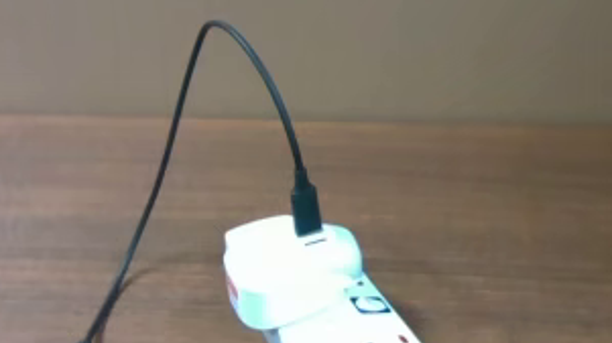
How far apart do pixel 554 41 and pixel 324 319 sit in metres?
0.366

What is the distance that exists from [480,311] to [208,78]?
1.194 ft

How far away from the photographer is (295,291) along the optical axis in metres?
0.340

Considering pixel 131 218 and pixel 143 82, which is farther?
pixel 143 82

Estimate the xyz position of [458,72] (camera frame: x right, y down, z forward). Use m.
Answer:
(0.143, -0.093, 0.600)

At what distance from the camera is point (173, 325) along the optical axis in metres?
0.393

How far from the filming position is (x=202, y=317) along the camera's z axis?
1.307 feet

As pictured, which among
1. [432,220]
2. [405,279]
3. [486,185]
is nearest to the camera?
[405,279]

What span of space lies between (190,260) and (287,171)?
0.131 m

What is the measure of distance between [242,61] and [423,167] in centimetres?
20.2

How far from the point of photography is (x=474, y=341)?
0.361 metres

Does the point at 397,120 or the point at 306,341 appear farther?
the point at 397,120

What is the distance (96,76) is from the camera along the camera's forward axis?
25.79 inches

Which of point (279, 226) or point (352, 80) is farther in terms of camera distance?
point (352, 80)

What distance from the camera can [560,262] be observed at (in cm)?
41.5

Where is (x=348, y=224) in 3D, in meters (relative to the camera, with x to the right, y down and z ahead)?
(0.032, 0.038, 0.475)

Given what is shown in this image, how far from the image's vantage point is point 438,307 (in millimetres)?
388

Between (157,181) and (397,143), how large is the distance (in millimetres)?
203

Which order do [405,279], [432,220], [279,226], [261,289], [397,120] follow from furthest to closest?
1. [397,120]
2. [432,220]
3. [405,279]
4. [279,226]
5. [261,289]

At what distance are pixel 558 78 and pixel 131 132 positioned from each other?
0.396 m

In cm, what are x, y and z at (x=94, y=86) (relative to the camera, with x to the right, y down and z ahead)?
(-19.5, -8.2, 66.2)

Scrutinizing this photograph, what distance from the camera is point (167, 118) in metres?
0.655

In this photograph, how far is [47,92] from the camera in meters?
0.671
